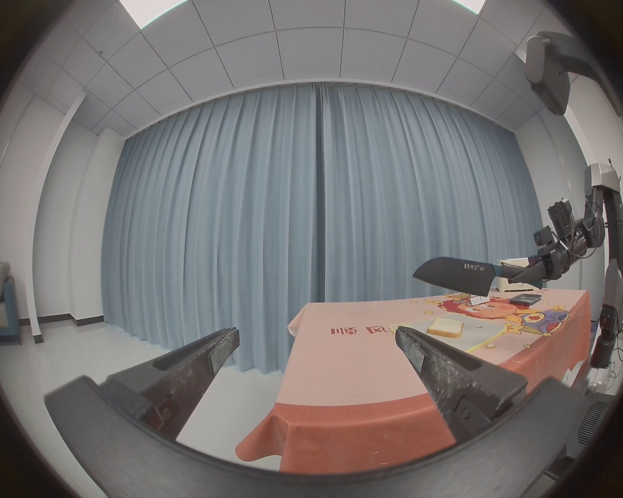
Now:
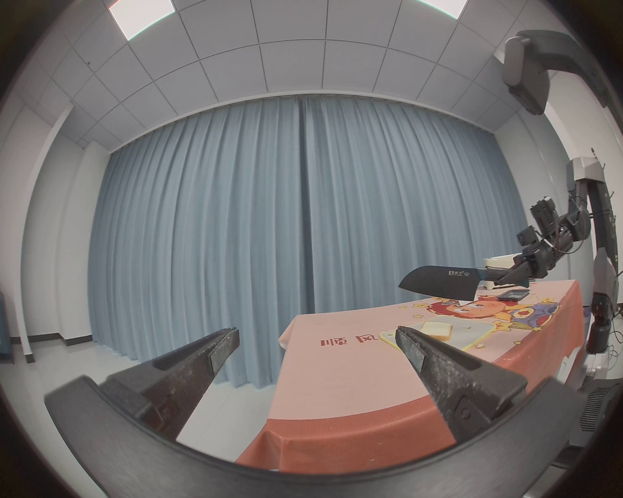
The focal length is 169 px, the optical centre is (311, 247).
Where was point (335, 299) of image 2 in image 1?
[346, 290]
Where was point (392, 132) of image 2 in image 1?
[410, 124]
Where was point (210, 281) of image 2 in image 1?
[222, 267]
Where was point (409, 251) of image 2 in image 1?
[423, 247]
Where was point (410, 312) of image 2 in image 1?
[421, 307]
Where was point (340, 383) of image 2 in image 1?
[349, 372]
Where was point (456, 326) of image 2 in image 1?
[467, 324]
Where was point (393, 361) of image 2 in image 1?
[402, 354]
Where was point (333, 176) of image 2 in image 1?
[349, 166]
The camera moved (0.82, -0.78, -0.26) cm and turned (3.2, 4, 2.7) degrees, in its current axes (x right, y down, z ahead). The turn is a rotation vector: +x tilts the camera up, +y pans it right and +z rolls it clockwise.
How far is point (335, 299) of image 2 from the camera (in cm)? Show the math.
Same point in image 1: (346, 290)
Lens distortion: small
Corrected for the turn = (346, 290) rotated by (-3.2, -4, -2.7) degrees = (337, 298)
Parallax in x = 337 − 335 = 2 px, too small to triangulate
Estimated depth ≈ 117.8 cm
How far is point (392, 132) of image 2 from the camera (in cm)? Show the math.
Same point in image 1: (410, 124)
Lens distortion: too large to triangulate
Estimated depth ≈ 143.2 cm
